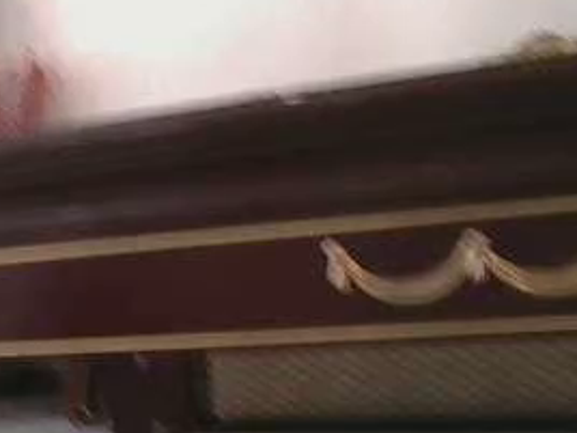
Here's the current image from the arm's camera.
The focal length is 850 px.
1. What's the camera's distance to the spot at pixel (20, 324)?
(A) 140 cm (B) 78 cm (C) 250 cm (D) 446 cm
B
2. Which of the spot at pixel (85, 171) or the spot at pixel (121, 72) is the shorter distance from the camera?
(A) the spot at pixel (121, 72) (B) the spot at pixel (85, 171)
B
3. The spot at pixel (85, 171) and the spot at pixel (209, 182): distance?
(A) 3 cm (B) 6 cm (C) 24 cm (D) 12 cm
D
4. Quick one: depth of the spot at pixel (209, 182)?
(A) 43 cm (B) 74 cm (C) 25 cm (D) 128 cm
B
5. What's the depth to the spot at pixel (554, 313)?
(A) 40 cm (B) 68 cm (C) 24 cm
B
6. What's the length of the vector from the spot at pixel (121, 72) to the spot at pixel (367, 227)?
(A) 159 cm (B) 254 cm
B
